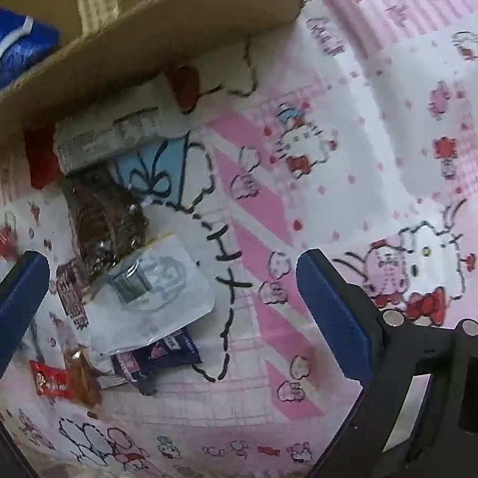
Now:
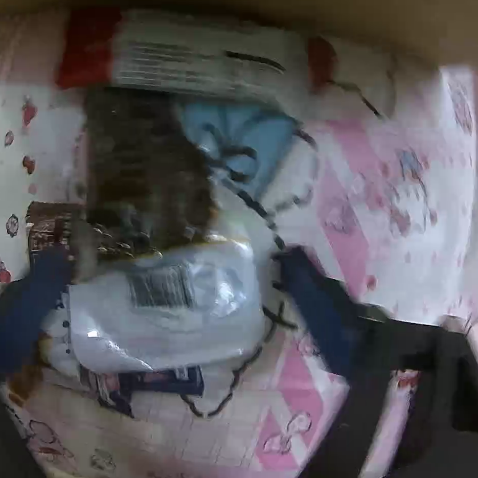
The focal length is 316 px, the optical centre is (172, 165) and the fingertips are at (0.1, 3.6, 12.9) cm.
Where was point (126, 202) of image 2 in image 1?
[93, 239]
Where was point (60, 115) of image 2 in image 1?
[53, 205]
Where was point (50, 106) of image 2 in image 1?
[45, 202]
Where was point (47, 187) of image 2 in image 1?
[62, 253]
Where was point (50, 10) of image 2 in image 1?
[19, 142]
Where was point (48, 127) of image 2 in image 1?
[49, 215]
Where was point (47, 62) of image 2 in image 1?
[33, 175]
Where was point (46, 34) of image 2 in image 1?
[23, 158]
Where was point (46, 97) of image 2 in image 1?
[41, 198]
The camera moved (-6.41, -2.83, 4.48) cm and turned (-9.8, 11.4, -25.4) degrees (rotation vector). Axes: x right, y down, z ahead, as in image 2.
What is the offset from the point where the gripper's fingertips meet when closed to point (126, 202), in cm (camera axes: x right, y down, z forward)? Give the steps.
Match in image 1: (93, 239)
Lens distortion: small
Without the rotation = (93, 239) rotated by (9.8, -11.4, 25.4) degrees = (11, 131)
Shift in x = 11 - 126 = -115 px
Pixels from centre = 11 - 172 = -161 px
Depth = (focal length · move right - pixels from centre · move ahead) / shift = (316 · (-6.41) - (-161) · 4.48) / (-115) = (-2025.56 - (-721.28)) / (-115) = -1304.28 / (-115) = 11.3 cm
Right of the camera = (x - centre x) · depth / focal length = (126 - 172) · 11.3 / 316 = -1.6 cm
Down from the camera = (y - centre y) · depth / focal length = (202 - 165) · 11.3 / 316 = 1.3 cm
From the fingertips = (right, down, depth) - fingertips = (-1.6, 1.3, 11.3) - (0.1, 3.6, 12.9) = (-1.7, -2.3, -1.6) cm
Between the fingers? no
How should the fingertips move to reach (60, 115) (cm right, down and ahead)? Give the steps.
Match in image 1: (53, 205)
Lens distortion: small
Without the rotation = (53, 205) rotated by (9.8, -11.4, 25.4) degrees = (-19, 78)
Shift in x = -19 - 60 = -79 px
Pixels from centre = -19 - 172 = -191 px
Depth = (focal length · move right - pixels from centre · move ahead) / shift = (316 · (-6.41) - (-191) · 4.48) / (-79) = (-2025.56 - (-855.68)) / (-79) = -1169.88 / (-79) = 14.8 cm
Right of the camera ≈ -5.5 cm
Down from the camera ≈ -2.5 cm
From the fingertips = (right, down, depth) - fingertips = (-5.5, -2.5, 14.8) - (0.1, 3.6, 12.9) = (-5.6, -6.1, 1.9) cm
Between the fingers? no
